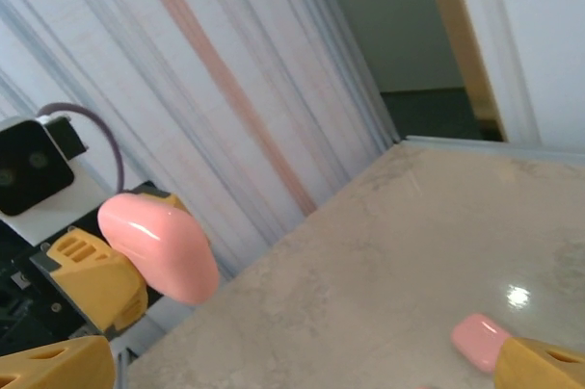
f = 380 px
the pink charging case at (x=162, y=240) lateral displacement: 0.053 metres to the left
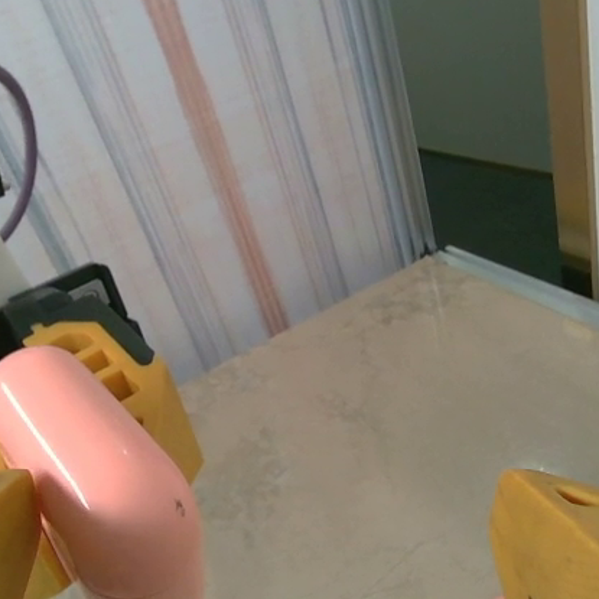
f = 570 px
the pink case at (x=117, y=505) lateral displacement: 0.023 metres to the left
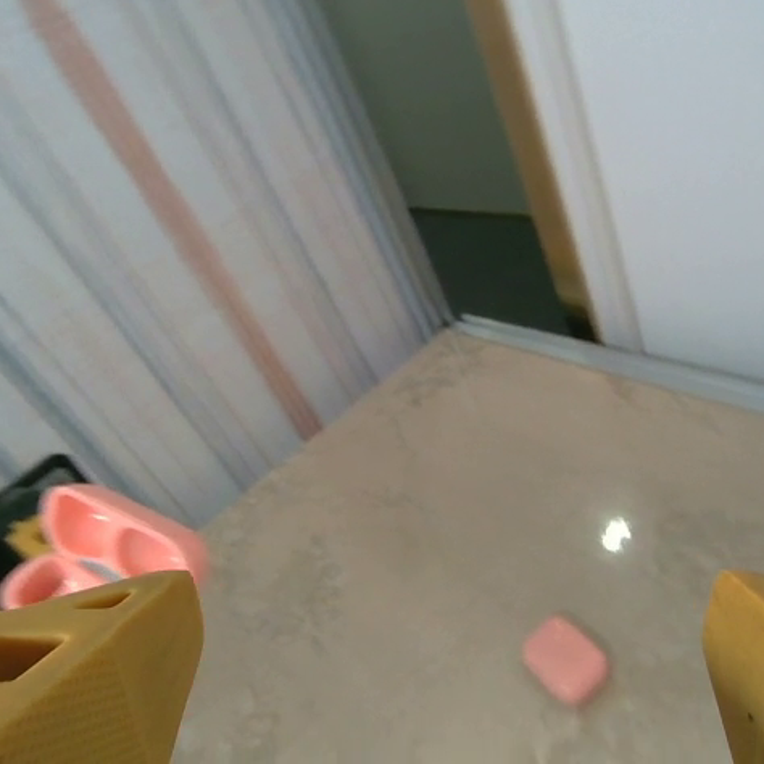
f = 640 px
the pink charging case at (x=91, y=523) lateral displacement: 0.105 metres to the left
